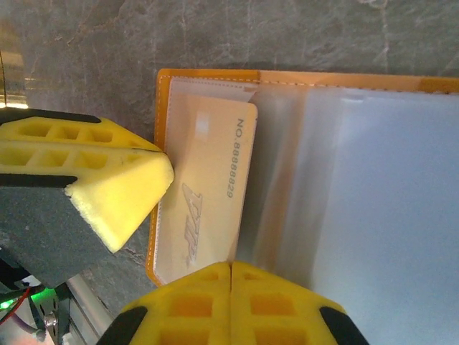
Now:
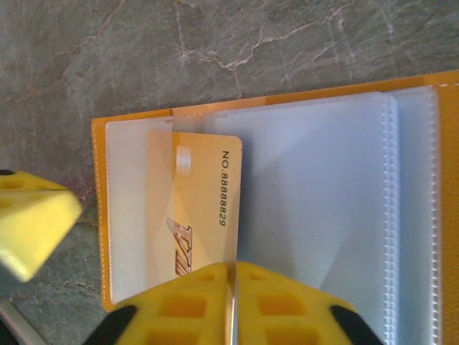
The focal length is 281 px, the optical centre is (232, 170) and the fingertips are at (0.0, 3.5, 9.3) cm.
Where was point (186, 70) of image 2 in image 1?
[296, 5]
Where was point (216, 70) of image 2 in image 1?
[349, 8]
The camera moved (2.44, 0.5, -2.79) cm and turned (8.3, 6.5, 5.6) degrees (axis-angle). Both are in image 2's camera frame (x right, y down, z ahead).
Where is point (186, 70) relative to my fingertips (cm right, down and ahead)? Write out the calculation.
Same point in image 1: (296, 5)
Lens distortion: small
Without the rotation = (296, 5) rotated by (-8.3, -6.5, -5.6) degrees = (247, 54)
Disparity in x = 247 - 186 = 61 px
Pixels from centre = 247 - 232 = 15 px
Depth = (focal length * move right - pixels from centre * move ahead) / disparity = (281 * 2.44 - 15 * (-2.79)) / 61 = (685.64 - (-41.85)) / 61 = 727.49 / 61 = 11.9 cm
Right of the camera = (x - centre x) * depth / focal length = (186 - 232) * 11.9 / 281 = -1.9 cm
Down from the camera = (y - centre y) * depth / focal length = (70 - 170) * 11.9 / 281 = -4.2 cm
Offset = (right, down, depth) - fingertips = (-1.9, -4.2, 11.9) - (0.0, 3.5, 9.3) = (-1.9, -7.7, 2.6) cm
Would the fingertips close on that exact spot? no
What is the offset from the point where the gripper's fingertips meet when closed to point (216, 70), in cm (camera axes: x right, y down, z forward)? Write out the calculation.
Same point in image 1: (349, 8)
Lens distortion: small
Without the rotation = (349, 8) rotated by (-8.3, -6.5, -5.6) degrees = (294, 55)
Disparity in x = 294 - 216 = 78 px
Pixels from centre = 294 - 232 = 62 px
Depth = (focal length * move right - pixels from centre * move ahead) / disparity = (281 * 2.44 - 62 * (-2.79)) / 78 = (685.64 - (-172.98)) / 78 = 858.62 / 78 = 11.0 cm
Right of the camera = (x - centre x) * depth / focal length = (216 - 232) * 11.0 / 281 = -0.6 cm
Down from the camera = (y - centre y) * depth / focal length = (70 - 170) * 11.0 / 281 = -3.9 cm
Offset = (right, down, depth) - fingertips = (-0.6, -3.9, 11.0) - (0.0, 3.5, 9.3) = (-0.6, -7.4, 1.7) cm
Would the fingertips close on that exact spot? no
